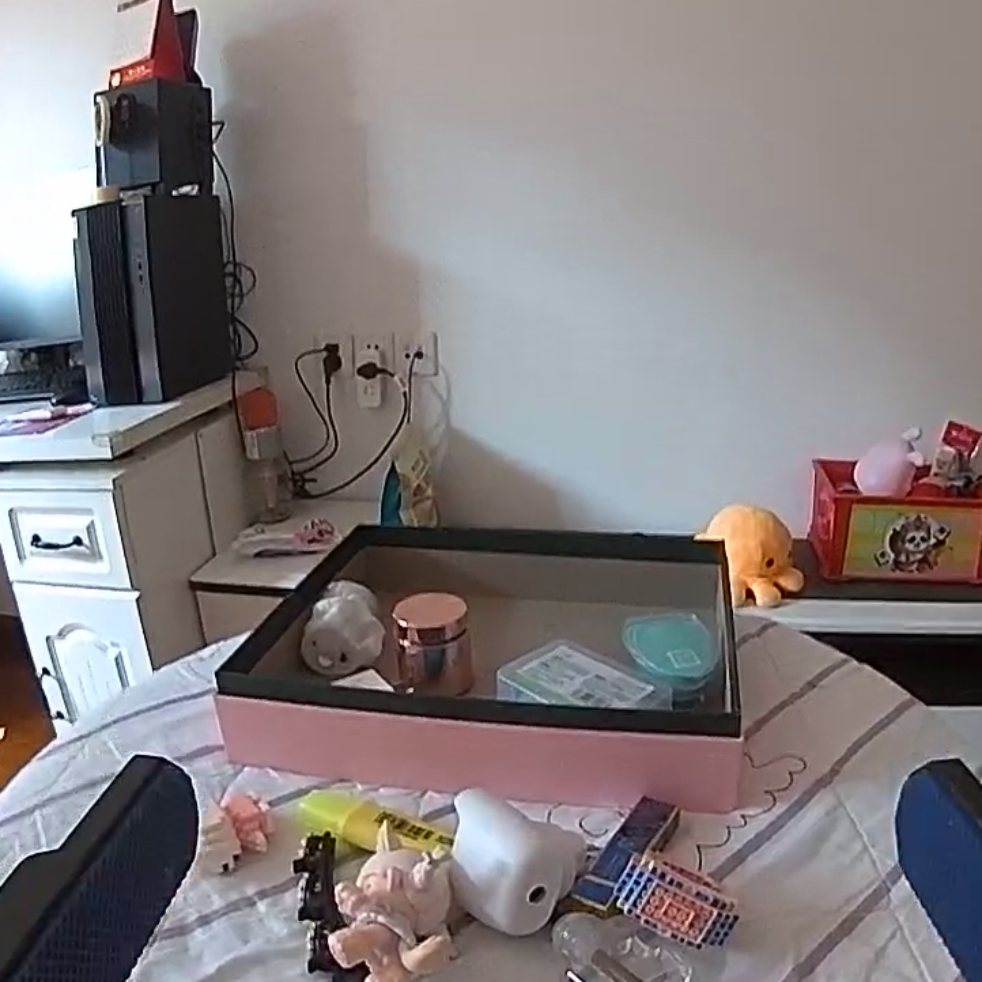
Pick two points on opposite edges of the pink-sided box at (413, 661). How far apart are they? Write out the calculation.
Physical size ≈ 29.7 cm
Edge pixels: (234, 654), (736, 676)
Size in the image = √((736 - 234)² + (676 - 654)²) = 502 px
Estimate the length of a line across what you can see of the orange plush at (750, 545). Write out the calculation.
Physical size ≈ 17.9 cm
Edge pixels: (729, 506), (780, 601)
Size in the image = √((780 - 729)² + (601 - 506)²) = 108 px
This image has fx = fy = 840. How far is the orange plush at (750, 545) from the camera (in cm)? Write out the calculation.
Distance = focal length × physical size / size in the image = 840 × 17.9 / 108 = 139.2 cm
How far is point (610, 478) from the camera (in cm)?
163.9
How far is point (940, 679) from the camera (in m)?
1.29
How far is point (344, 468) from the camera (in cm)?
168.4
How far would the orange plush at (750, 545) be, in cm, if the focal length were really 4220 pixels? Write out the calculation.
Distance = focal length × physical size / size in the image = 4220 × 17.9 / 108 = 699.4 cm
